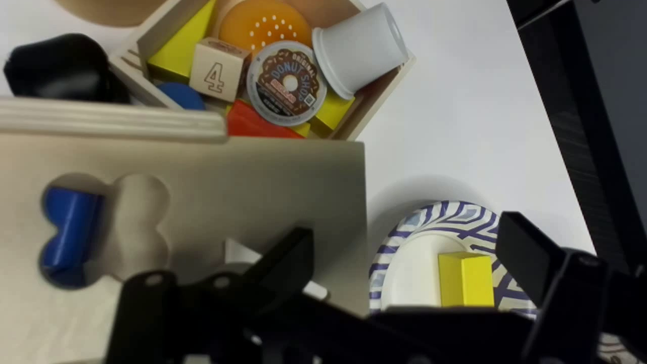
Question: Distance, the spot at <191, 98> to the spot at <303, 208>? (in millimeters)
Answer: 119 millimeters

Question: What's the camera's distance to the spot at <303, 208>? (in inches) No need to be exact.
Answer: 6 inches

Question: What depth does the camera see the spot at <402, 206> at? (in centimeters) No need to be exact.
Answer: 31 centimeters

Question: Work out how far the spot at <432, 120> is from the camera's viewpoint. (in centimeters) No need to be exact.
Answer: 32 centimeters

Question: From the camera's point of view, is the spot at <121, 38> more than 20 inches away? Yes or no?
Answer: No

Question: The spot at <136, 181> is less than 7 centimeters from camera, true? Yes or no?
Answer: No

